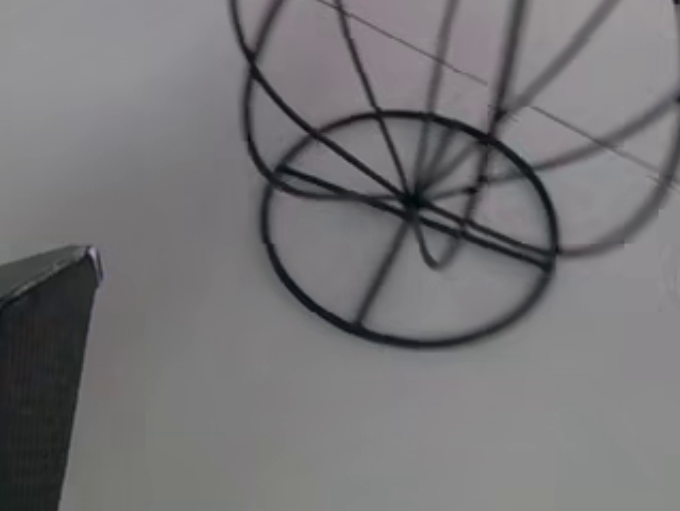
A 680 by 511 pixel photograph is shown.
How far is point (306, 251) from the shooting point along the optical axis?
0.308 meters

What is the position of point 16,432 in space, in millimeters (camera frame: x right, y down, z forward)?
(-28, 16, 73)

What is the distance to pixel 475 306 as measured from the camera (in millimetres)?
295

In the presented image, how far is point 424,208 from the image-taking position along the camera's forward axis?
317mm

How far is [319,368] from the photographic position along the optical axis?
11.06 inches

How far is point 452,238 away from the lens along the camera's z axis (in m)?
0.310

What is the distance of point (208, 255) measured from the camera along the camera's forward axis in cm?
30.5

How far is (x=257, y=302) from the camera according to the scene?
29.4 cm

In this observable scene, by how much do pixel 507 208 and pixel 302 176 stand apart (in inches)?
3.06

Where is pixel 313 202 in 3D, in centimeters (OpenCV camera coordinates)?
(-1.0, -2.0, 32.0)

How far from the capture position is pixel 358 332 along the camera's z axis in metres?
0.286

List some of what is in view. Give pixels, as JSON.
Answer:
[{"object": "hat stand", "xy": [497, 18]}]
